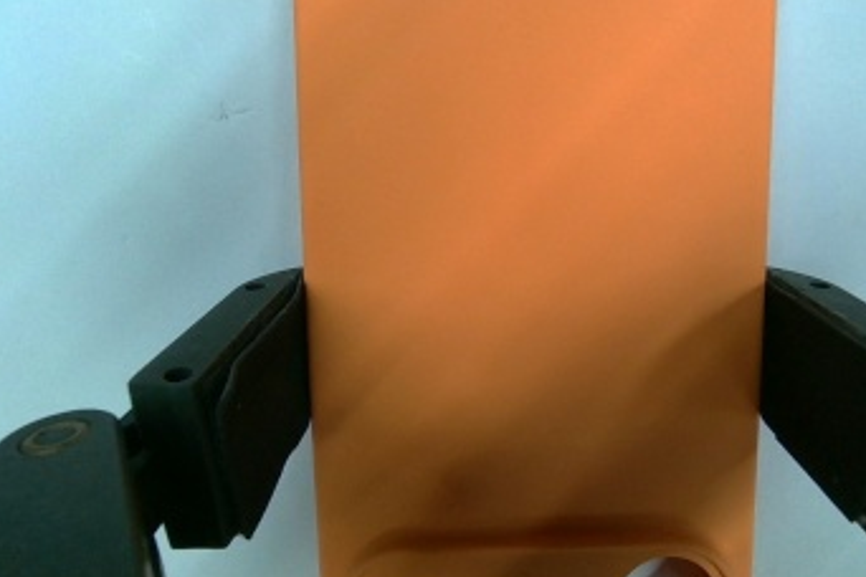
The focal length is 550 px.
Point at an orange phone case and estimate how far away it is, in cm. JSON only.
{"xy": [535, 130], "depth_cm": 8.0}
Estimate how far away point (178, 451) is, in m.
0.06
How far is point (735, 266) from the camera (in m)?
0.08
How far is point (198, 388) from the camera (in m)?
0.06
